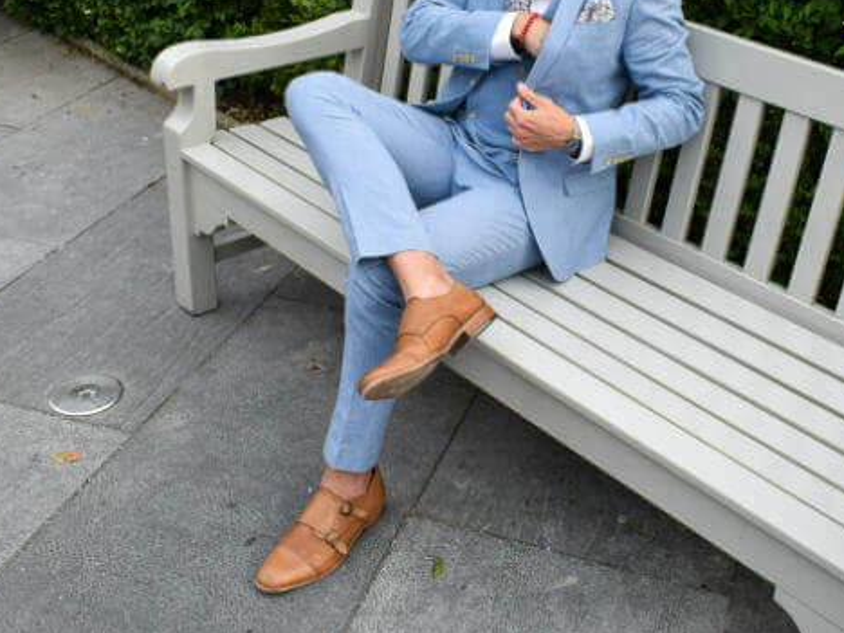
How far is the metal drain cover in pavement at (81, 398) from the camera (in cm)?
335.7
